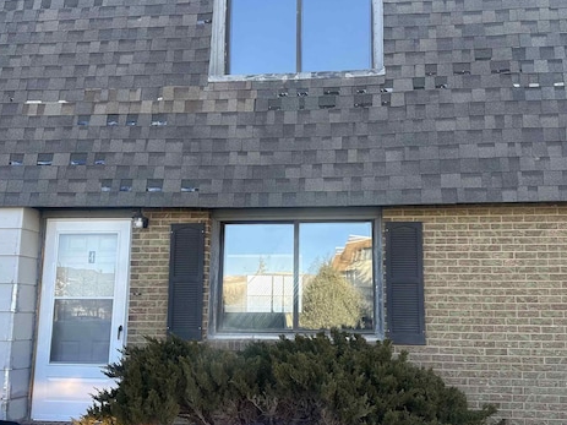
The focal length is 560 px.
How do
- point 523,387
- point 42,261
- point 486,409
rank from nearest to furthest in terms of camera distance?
1. point 486,409
2. point 523,387
3. point 42,261

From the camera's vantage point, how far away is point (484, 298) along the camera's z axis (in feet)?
17.5

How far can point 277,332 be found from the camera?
568cm

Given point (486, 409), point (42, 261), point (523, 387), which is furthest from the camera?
point (42, 261)

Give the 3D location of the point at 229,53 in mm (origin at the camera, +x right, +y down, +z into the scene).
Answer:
(-599, -1776, 6359)

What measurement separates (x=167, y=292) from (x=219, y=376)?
2.00 m

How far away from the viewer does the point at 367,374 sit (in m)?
4.04

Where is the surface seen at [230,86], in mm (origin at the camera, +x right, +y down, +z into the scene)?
(-554, -1331, 6006)

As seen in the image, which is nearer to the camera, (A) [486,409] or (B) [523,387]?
(A) [486,409]

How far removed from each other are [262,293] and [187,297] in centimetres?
76

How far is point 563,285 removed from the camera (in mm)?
5263

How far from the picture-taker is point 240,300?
19.1 ft

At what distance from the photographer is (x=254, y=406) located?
13.1 feet

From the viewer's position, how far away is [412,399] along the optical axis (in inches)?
152

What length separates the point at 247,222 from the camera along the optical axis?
5.94 m

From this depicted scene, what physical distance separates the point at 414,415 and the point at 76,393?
364 cm

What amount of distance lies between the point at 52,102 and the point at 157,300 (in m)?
2.44

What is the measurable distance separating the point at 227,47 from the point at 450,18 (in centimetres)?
242

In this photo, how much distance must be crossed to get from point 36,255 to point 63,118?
1.49 metres

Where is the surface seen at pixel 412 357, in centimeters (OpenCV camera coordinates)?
(123, 138, 531)

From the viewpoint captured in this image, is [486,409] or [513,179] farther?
[513,179]

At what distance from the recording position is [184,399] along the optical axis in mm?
3986
